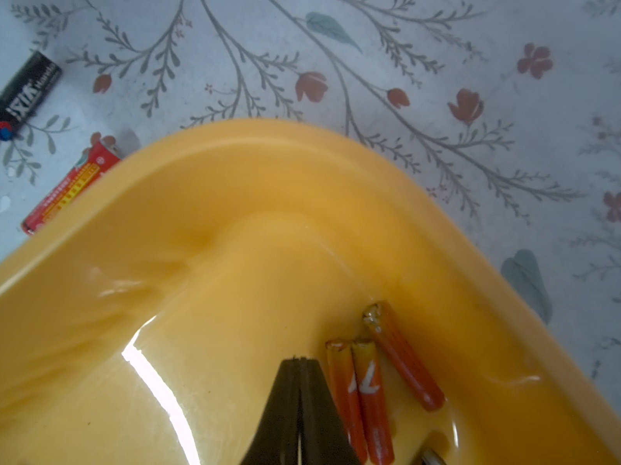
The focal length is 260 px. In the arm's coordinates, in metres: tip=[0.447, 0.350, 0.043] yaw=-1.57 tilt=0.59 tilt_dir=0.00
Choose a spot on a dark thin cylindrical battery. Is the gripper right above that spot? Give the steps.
Dark thin cylindrical battery: at (23, 94)
Going straight down, the gripper lands at: (300, 376)
Offset right in the image ~ -0.131 m
Offset up in the image ~ 0.111 m
Image right, in the arm's axes = (cos(yaw), sin(yaw)) = (cos(-1.57), sin(-1.57)) = (0.001, -1.000)
Image up, in the arm's axes = (-sin(yaw), cos(yaw)) = (1.000, 0.001)
Move = offset right * image right + offset up * image up = -0.131 * (0.001, -1.000) + 0.111 * (1.000, 0.001) = (0.111, 0.131) m
Target = tip + move = (0.447, 0.350) + (0.111, 0.131) = (0.558, 0.481) m
Length of the move = sqrt(0.111**2 + 0.131**2) = 0.172 m
Lined up (within 0.02 m)? 0.172 >= 0.02, so no
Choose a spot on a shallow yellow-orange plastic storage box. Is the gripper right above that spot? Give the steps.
Shallow yellow-orange plastic storage box: at (109, 352)
Going straight down, the gripper lands at: (300, 376)
Offset right in the image ~ -0.082 m
Offset up in the image ~ 0.002 m
Image right, in the arm's axes = (cos(yaw), sin(yaw)) = (cos(-1.57), sin(-1.57)) = (0.001, -1.000)
Image up, in the arm's axes = (-sin(yaw), cos(yaw)) = (1.000, 0.001)
Move = offset right * image right + offset up * image up = -0.082 * (0.001, -1.000) + 0.002 * (1.000, 0.001) = (0.002, 0.082) m
Target = tip + move = (0.447, 0.350) + (0.002, 0.082) = (0.449, 0.432) m
Length of the move = sqrt(0.002**2 + 0.082**2) = 0.082 m
Lined up (within 0.02 m)? 0.082 >= 0.02, so no
